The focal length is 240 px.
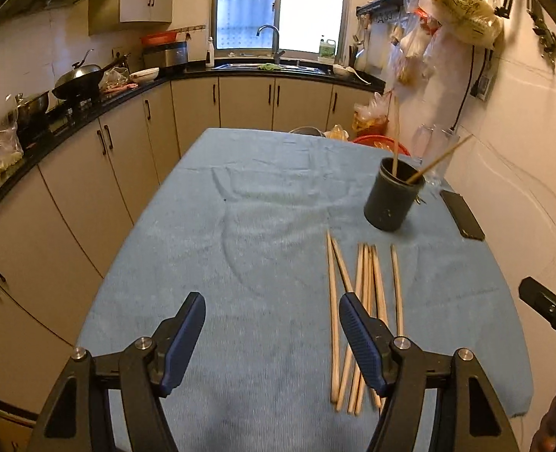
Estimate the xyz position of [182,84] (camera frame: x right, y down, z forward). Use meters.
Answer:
(-0.640, -0.970, 1.312)

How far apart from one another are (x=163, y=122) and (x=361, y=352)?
1683mm

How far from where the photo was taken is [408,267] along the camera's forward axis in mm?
320

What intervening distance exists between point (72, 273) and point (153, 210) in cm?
77.9

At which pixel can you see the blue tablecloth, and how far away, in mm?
(255,240), 331 mm

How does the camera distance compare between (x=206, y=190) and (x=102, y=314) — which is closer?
(x=102, y=314)

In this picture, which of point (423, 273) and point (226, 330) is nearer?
point (226, 330)

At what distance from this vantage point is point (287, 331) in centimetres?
23.9

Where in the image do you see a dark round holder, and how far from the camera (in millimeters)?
[393,196], 329 millimeters

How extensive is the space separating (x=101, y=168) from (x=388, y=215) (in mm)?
1134

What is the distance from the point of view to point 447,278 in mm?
309

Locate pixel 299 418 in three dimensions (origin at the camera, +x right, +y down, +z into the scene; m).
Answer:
(0.022, 0.180, 0.168)

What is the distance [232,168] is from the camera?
465mm

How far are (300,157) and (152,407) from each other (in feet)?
1.742

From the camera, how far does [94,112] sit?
705 mm

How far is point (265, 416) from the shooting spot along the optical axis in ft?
0.552

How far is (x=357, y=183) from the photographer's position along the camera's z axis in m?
0.473

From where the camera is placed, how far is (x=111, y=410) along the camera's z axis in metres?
0.139

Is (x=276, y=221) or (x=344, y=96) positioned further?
(x=344, y=96)
